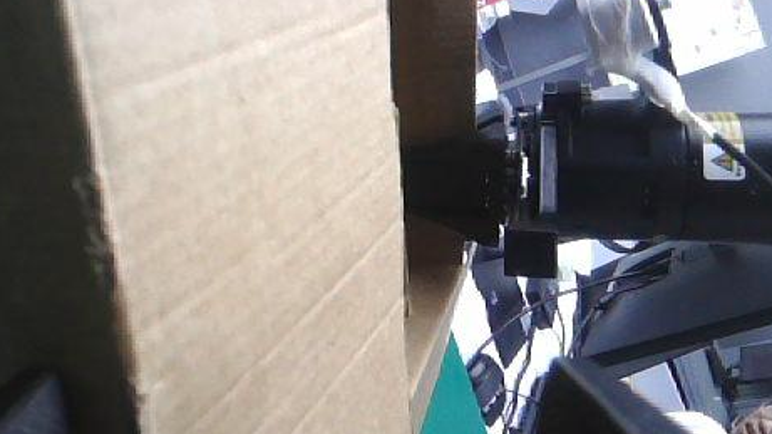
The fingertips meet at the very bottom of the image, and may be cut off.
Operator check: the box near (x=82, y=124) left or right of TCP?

left

